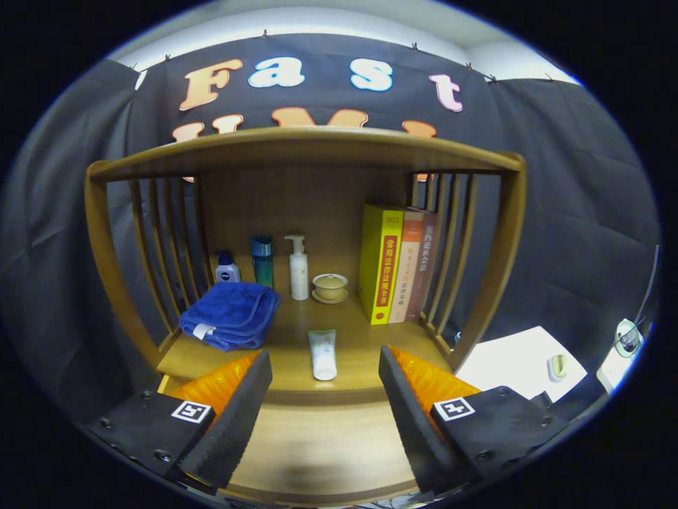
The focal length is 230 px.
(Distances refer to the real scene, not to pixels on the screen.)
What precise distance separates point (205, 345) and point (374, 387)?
13.98 inches

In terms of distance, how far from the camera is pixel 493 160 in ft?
0.731

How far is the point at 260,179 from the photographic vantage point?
0.520 m

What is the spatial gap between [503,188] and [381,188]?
0.345m

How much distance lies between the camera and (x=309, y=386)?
1.132 feet

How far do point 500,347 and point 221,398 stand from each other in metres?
0.813

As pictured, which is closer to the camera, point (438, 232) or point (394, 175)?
point (438, 232)

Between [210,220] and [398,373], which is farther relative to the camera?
[210,220]

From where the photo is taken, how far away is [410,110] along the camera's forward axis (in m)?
0.762

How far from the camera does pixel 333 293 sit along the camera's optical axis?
0.597 meters

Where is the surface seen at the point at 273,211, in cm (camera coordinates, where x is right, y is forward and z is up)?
(-16.1, 55.2, 12.5)

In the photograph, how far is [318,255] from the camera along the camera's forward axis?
620mm

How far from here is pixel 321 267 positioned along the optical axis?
637mm

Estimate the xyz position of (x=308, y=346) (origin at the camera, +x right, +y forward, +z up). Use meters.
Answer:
(-0.063, 0.458, -0.225)

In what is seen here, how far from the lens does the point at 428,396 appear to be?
0.083 meters

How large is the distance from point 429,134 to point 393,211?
26.79 inches

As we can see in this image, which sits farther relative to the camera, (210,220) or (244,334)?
(210,220)

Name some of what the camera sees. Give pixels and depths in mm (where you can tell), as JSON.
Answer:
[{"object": "folded blue towel", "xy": [230, 315], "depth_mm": 429}, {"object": "drawer", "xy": [320, 442]}, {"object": "wooden cabinet", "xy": [109, 233]}, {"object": "small lidded cup", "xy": [330, 286], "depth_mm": 597}, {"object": "white tube", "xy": [322, 354], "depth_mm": 397}]
